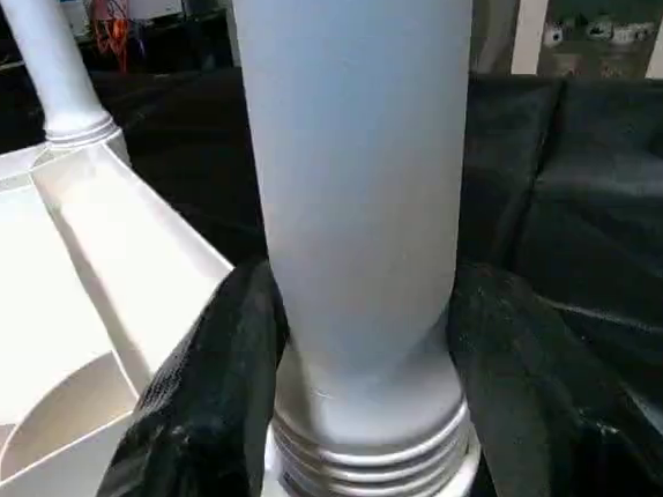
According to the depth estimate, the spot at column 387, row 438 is 0.075 metres from the camera.
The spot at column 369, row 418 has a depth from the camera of 0.075 metres.
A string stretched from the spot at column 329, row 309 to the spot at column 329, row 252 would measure 0.009 metres.
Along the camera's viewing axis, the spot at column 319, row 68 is 0.053 metres out.
